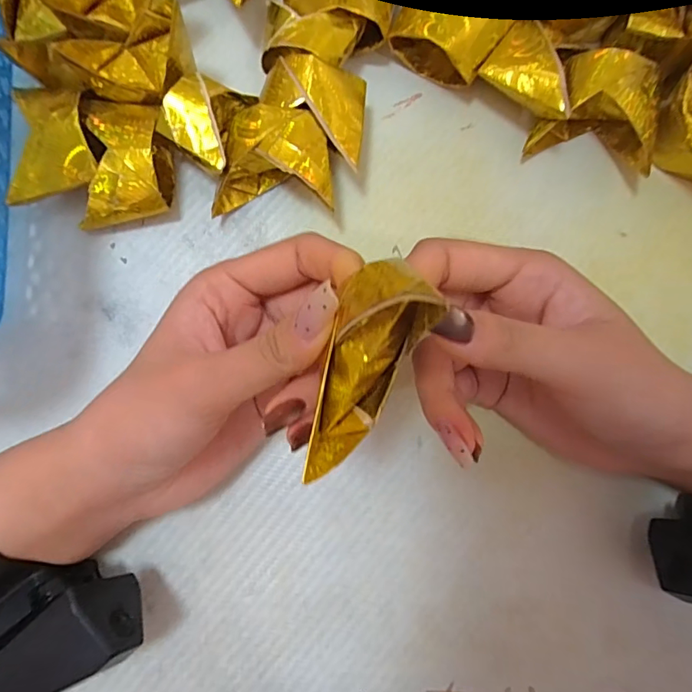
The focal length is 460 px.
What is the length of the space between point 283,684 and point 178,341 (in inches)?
6.41

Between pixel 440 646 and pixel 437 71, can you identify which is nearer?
pixel 440 646

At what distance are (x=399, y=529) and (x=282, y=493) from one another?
5.8cm

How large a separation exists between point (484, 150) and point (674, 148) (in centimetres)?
8.8

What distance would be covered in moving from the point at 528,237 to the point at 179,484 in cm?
19.8

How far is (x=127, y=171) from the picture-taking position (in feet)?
0.690

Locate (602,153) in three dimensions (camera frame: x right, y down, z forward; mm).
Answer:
(131, -98, 237)

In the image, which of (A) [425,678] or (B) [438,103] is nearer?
(A) [425,678]

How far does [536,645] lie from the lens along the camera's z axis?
21.2 centimetres

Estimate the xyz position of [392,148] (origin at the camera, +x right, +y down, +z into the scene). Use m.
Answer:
(0.024, -0.101, 0.237)

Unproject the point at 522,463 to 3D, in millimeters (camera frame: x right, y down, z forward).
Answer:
(84, 56, 220)

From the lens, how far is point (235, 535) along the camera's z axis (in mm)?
216

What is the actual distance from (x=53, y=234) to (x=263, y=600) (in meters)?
0.205

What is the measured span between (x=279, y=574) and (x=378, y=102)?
0.239 metres

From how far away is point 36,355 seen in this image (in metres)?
0.225

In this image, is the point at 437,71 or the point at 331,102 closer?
the point at 331,102

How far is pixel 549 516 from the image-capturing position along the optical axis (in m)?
0.217

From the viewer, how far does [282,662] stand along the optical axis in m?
0.210

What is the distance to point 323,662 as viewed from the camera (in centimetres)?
21.0

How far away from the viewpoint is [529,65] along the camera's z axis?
21.4 centimetres

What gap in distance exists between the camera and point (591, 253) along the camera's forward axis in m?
0.232
